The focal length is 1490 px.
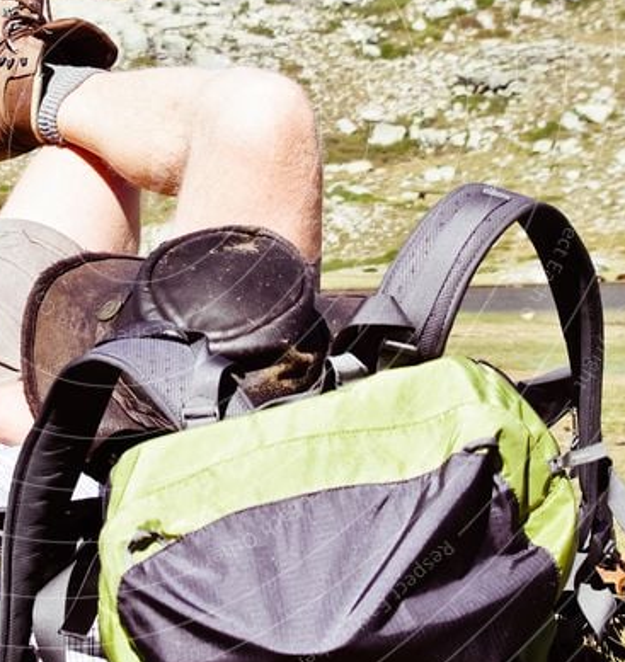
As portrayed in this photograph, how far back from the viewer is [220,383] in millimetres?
3803

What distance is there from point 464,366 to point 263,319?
0.52 meters

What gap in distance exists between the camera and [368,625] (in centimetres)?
337

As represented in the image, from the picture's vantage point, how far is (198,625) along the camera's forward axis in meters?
3.43

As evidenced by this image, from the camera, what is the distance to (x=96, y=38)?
562cm

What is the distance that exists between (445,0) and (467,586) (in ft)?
186

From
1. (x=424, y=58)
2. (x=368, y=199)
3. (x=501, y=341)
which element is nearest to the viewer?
(x=501, y=341)

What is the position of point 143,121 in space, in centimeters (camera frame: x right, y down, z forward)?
(-55, -68, 478)

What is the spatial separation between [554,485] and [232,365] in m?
0.87

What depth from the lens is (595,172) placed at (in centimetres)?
4853

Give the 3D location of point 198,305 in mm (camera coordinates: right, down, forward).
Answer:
(-296, -66, 3857)

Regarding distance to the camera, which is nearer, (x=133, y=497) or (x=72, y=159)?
(x=133, y=497)

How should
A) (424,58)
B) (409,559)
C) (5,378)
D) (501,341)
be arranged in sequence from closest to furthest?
(409,559) → (5,378) → (501,341) → (424,58)

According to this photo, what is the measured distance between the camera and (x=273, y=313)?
3856 mm

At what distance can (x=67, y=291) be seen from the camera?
14.0ft

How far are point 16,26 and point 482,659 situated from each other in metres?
3.12

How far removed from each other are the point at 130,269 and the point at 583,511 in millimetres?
1436

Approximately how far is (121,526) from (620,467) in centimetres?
1036

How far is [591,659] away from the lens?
4255 millimetres

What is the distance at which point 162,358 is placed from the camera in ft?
12.4

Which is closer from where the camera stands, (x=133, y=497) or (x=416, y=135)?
(x=133, y=497)

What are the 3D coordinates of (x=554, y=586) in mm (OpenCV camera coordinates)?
(577, 611, 3725)

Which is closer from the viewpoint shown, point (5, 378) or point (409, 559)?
point (409, 559)
